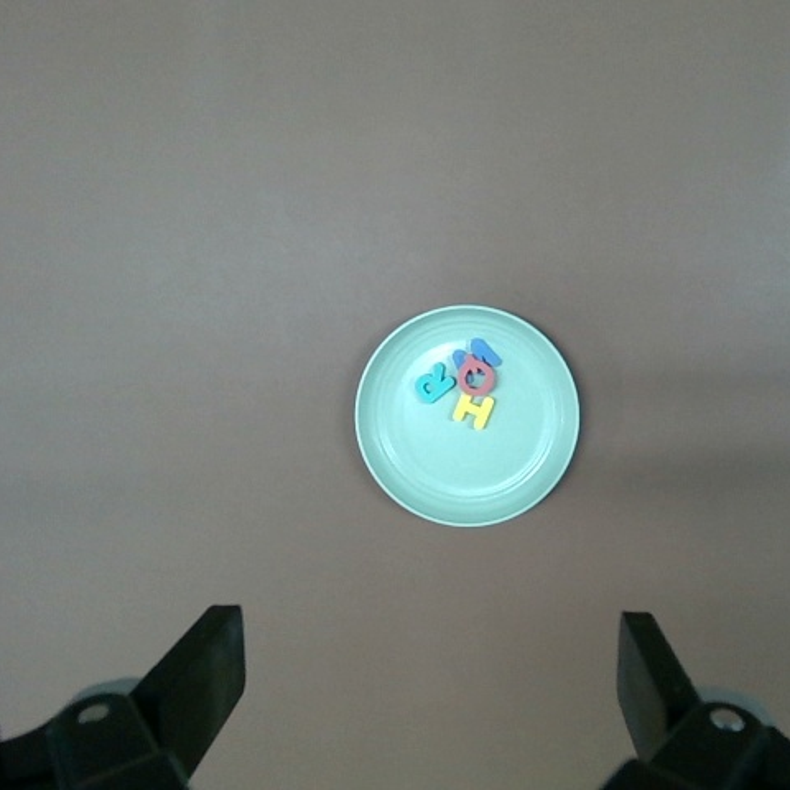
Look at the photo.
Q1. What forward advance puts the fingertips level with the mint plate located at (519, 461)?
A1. 42.6 cm

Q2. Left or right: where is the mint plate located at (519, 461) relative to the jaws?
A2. right

